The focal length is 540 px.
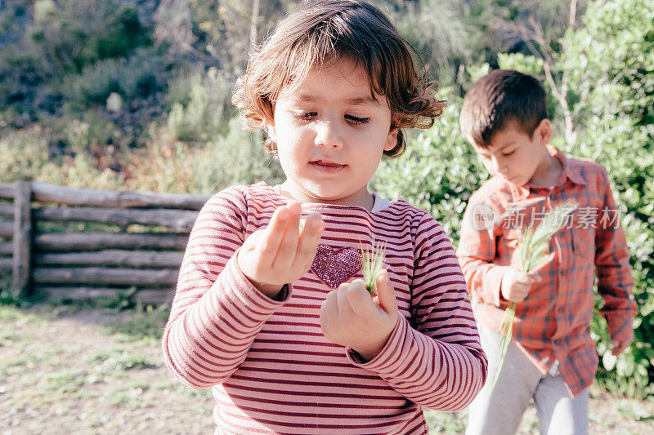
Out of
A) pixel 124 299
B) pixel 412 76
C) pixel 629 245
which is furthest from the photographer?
pixel 124 299

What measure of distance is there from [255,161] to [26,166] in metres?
4.01

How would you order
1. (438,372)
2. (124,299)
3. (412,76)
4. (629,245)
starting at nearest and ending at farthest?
(438,372)
(412,76)
(629,245)
(124,299)

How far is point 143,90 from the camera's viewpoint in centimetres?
1157

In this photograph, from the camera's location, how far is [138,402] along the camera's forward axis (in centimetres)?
378

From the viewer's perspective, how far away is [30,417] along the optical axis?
3.53m

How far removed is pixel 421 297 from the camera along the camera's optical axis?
125cm

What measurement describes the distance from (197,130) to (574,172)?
7.73m

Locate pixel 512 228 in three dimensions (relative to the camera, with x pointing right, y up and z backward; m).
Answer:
(0.81, -0.05, -2.35)

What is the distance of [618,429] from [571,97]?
2.73 m

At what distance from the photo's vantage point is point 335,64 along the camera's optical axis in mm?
1192

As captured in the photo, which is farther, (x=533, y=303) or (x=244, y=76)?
(x=533, y=303)

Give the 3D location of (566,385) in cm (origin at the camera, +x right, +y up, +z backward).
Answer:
(95, -67, -216)

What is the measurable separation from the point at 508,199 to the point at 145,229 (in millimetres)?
5322

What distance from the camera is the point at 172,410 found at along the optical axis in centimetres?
374

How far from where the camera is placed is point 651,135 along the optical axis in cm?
377

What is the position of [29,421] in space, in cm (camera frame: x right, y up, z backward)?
(-192, -132, -349)

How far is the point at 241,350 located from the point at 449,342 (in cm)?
46

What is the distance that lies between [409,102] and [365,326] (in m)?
0.68

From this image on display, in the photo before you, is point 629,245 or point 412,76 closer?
point 412,76

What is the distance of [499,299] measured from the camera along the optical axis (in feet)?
7.27

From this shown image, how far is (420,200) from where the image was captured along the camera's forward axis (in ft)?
11.6
